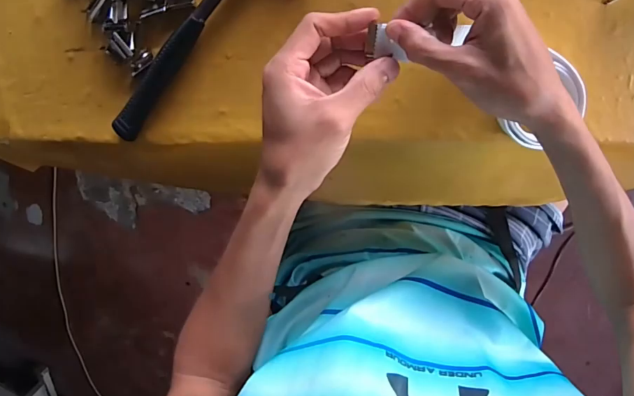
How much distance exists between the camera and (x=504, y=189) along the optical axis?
402 millimetres

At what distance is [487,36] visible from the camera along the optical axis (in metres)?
0.232

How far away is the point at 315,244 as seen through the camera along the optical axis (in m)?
0.475

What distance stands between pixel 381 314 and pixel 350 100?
17.6cm

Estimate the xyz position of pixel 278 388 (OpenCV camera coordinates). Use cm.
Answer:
(-2.9, 13.7, 28.5)

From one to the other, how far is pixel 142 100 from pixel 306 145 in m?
0.175

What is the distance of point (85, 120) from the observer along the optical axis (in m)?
0.382

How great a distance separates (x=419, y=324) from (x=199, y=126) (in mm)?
254

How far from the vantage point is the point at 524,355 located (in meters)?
0.333

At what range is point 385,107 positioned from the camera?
34.5 cm

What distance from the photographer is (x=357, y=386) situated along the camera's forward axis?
0.896 feet

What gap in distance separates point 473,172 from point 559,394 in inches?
8.59

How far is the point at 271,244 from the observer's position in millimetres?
324

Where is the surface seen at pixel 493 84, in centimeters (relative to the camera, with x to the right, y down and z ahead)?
(10.9, -6.8, 24.2)

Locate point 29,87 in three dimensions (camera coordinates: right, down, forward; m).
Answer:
(-0.314, -0.106, 0.378)

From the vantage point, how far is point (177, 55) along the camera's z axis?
342mm
